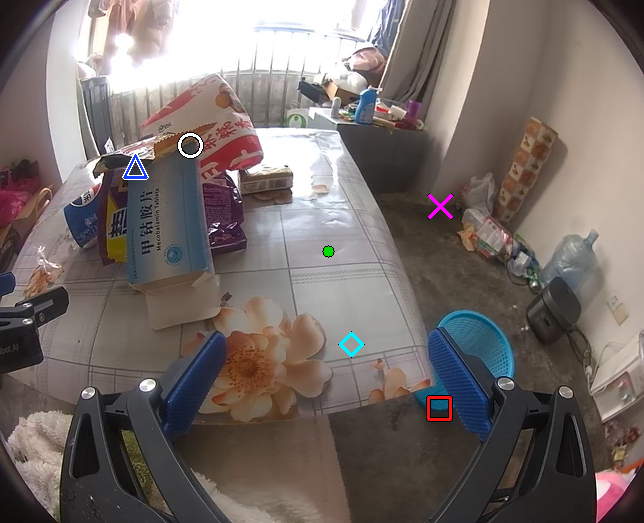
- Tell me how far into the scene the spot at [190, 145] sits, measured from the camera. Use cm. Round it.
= 19
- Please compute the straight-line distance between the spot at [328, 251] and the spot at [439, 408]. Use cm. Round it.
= 59
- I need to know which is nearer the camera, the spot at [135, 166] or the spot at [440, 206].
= spot at [135, 166]
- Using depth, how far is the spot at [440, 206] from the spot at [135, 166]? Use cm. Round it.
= 156
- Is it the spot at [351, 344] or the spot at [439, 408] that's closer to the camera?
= spot at [351, 344]
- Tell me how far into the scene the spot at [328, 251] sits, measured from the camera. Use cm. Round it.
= 27
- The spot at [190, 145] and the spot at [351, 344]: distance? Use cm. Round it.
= 23
